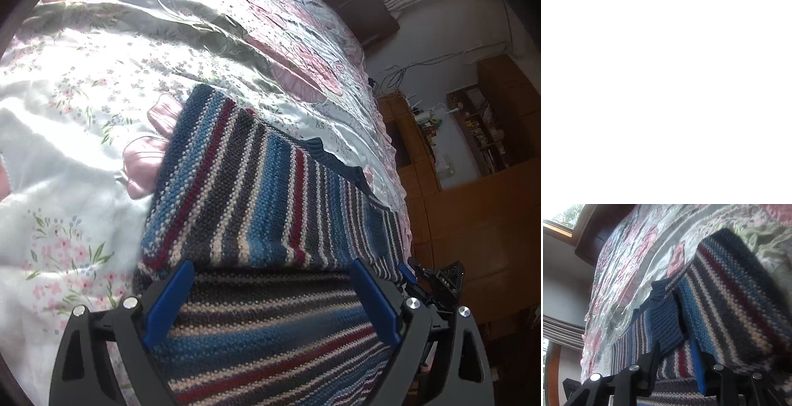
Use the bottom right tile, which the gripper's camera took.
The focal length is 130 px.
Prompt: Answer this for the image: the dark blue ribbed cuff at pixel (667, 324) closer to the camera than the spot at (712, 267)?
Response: No.

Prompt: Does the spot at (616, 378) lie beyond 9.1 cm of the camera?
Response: No.

